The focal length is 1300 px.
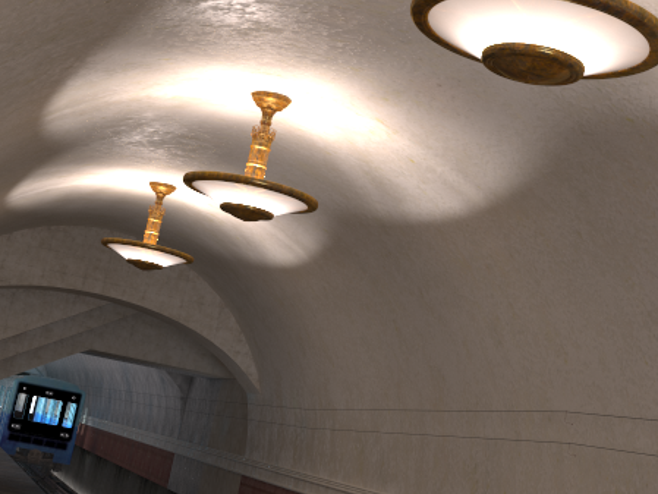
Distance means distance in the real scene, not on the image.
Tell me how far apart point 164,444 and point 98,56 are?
1935cm

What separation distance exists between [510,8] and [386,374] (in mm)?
9363

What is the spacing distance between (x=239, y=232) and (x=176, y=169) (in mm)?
2207

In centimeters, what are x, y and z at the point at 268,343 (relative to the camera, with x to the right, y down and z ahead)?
(-82, 132, 1801)

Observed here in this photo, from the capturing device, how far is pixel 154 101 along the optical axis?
10022mm

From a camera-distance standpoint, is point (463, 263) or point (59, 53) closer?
point (59, 53)

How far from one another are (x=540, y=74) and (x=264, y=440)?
14.6 metres

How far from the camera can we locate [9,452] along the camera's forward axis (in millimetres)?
39403

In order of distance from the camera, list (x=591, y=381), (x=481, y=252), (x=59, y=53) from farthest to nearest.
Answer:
(x=481, y=252), (x=591, y=381), (x=59, y=53)

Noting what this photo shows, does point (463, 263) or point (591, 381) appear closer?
point (591, 381)

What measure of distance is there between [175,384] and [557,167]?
716 inches

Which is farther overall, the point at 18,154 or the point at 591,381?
the point at 18,154

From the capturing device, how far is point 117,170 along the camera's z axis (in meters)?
13.6

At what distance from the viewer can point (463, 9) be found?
15.6ft

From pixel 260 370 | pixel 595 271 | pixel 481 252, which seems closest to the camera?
pixel 595 271

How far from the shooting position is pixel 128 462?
100 feet

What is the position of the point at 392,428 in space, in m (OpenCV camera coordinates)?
(0.67, 1.90, 13.75)

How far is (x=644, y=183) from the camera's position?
7.62 metres

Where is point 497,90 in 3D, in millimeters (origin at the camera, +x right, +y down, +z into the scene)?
(1034, -962, 7898)

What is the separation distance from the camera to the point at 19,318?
19.2 m

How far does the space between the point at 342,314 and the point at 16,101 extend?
666 cm

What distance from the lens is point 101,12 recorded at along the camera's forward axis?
6812mm

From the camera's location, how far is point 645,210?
7.80 m
